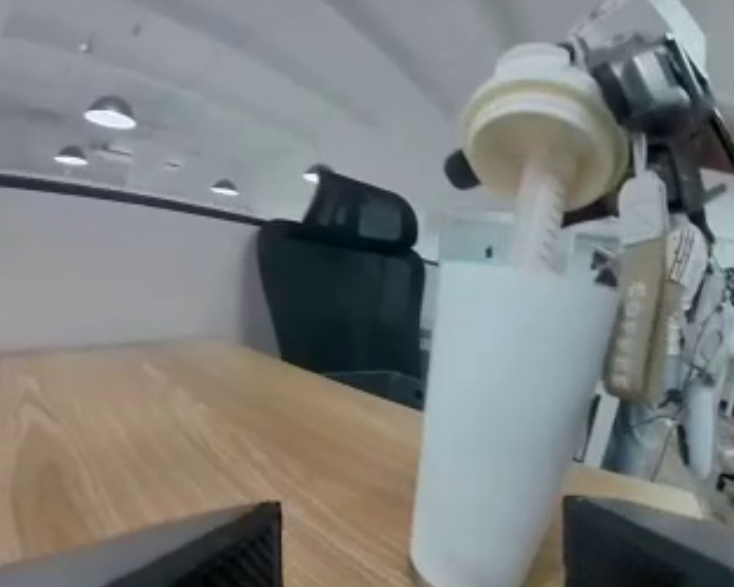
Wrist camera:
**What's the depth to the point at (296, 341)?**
approx. 78.2 centimeters

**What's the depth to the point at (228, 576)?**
approx. 7.9 centimeters

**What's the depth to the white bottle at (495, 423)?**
approx. 12.4 centimeters

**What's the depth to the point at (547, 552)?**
approx. 18.0 centimeters

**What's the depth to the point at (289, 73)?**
approx. 485.8 centimeters

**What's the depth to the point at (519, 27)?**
approx. 312.0 centimeters

